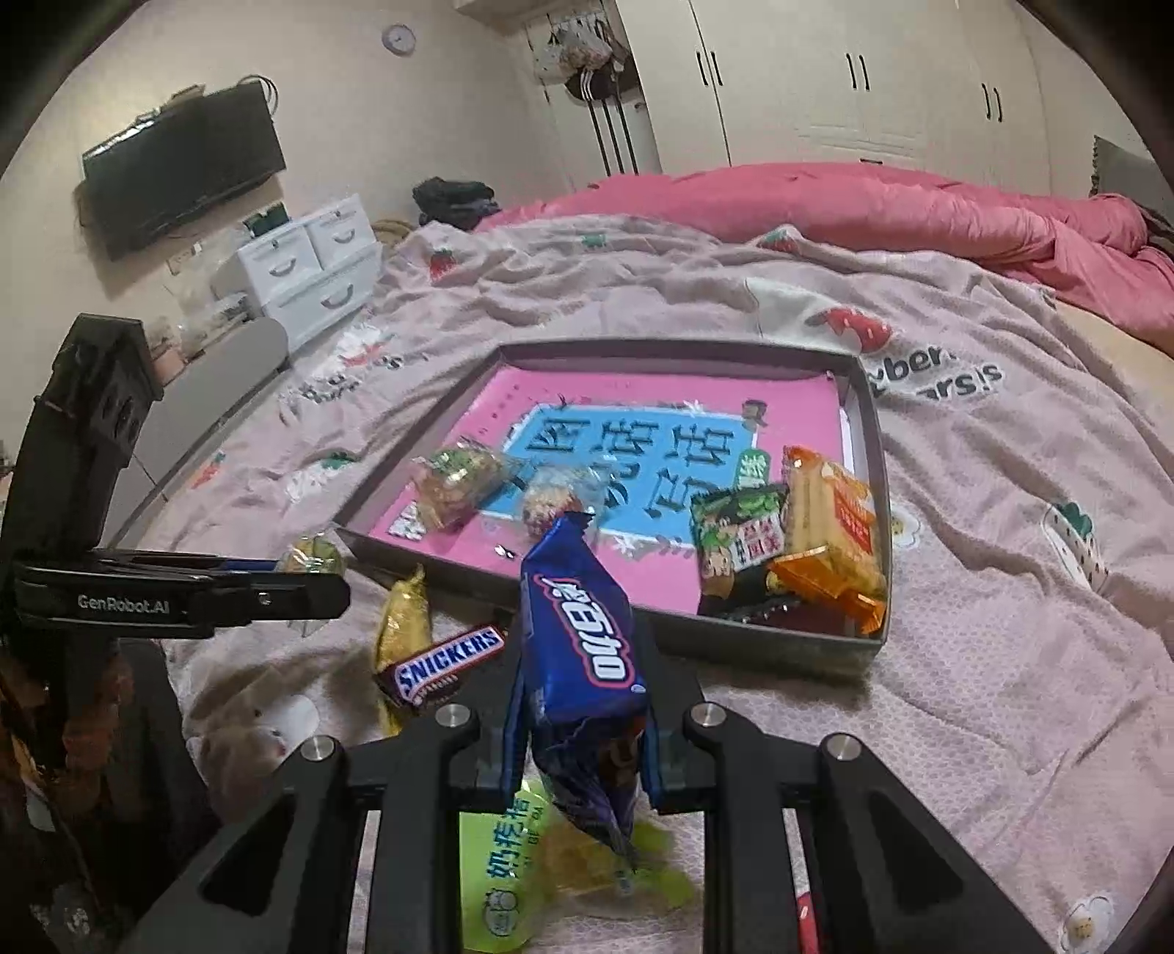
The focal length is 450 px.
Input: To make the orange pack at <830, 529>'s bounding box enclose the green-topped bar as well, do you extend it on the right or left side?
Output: Left.
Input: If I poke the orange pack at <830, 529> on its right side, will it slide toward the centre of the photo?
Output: Yes.
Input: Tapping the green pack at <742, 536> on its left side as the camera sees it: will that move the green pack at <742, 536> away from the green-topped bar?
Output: Yes.
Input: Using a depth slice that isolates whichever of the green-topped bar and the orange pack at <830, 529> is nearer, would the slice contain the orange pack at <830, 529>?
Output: Yes.
